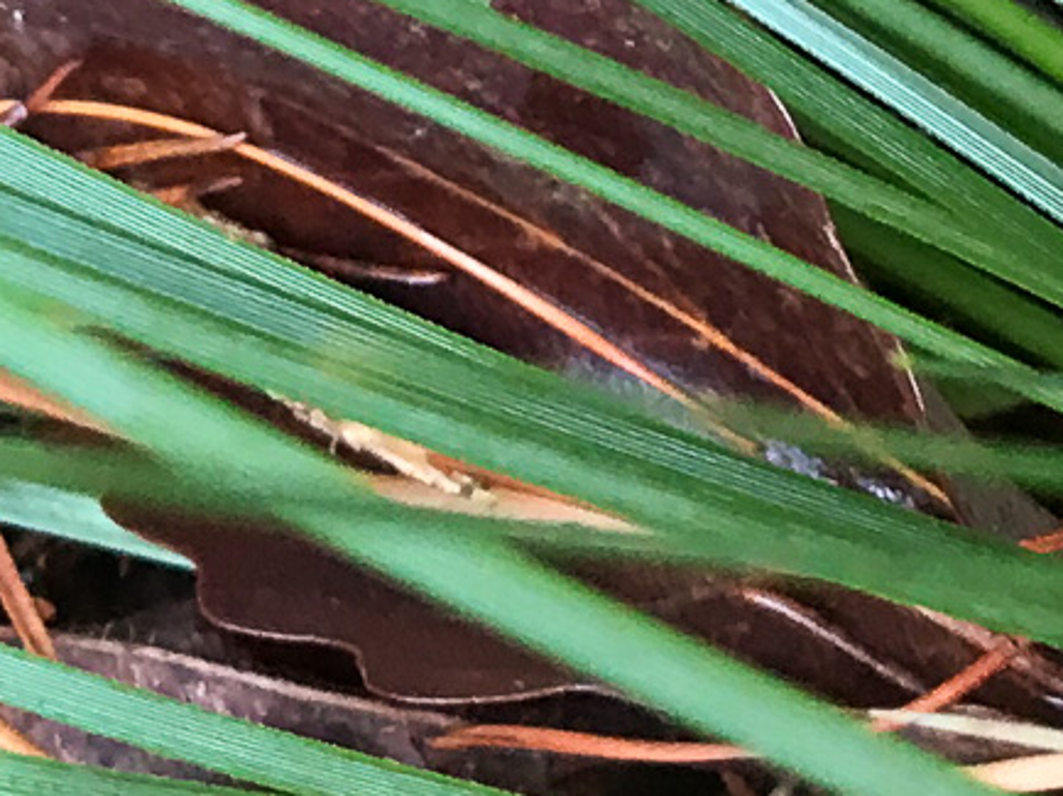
> how long is the orange pine needle @ [476, 265] actually, not in the image
Reply in plain English.
My estimate is 0.073 m.
